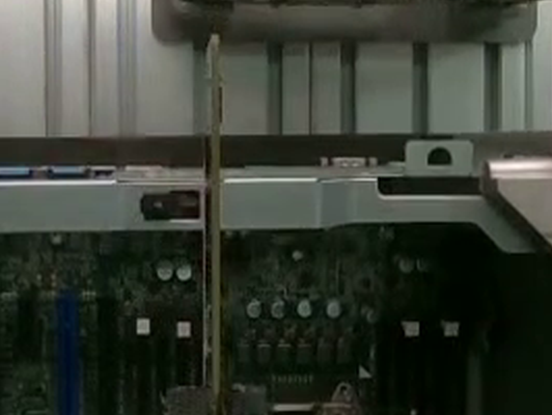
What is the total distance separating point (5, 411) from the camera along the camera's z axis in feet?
1.362

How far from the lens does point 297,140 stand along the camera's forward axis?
43.0 centimetres

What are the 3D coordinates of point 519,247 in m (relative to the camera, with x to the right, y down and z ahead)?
(0.086, 0.014, 0.307)

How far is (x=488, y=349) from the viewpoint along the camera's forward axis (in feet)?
1.409

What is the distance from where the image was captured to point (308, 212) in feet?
0.910

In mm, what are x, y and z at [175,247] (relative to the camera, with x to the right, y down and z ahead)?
(-53, 21, 421)

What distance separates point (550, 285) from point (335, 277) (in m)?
0.119

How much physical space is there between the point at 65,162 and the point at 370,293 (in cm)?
17.3

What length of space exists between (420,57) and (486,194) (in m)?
0.172

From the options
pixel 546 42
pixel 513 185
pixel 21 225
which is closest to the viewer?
pixel 21 225

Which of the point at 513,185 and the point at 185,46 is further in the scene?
the point at 185,46

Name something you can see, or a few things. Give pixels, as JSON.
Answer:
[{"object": "gpu", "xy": [216, 216]}]

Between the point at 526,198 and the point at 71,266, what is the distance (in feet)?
0.751

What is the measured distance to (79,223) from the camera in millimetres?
266

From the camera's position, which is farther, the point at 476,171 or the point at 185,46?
the point at 185,46

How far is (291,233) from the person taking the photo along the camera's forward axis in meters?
0.432

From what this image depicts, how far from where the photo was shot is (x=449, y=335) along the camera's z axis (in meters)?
0.432

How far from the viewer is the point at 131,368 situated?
1.385ft
